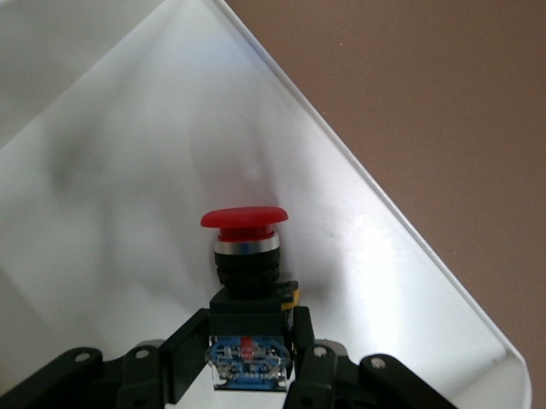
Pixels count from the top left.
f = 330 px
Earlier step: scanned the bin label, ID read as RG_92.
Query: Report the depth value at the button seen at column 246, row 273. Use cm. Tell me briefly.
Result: Along the camera's viewing axis, the button seen at column 246, row 273 is 14.2 centimetres out.
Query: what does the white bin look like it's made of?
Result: It looks like smooth, slightly glossy plastic.
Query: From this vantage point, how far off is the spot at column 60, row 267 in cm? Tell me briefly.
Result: The depth of the spot at column 60, row 267 is 17.3 centimetres.
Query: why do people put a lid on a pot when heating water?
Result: It traps heat and steam so the water boils sooner.
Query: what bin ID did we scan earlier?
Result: RG_92
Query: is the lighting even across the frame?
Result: No, dim with soft shadows and glare
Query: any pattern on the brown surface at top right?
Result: No, plain with a few tiny specks
